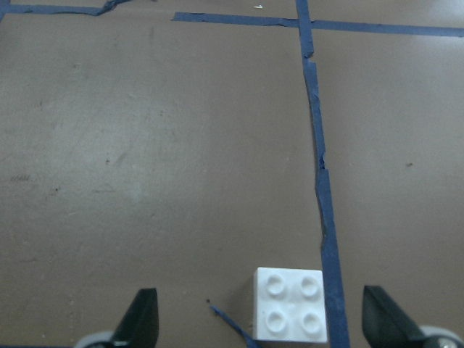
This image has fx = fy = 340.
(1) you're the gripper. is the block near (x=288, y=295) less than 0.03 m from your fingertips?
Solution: yep
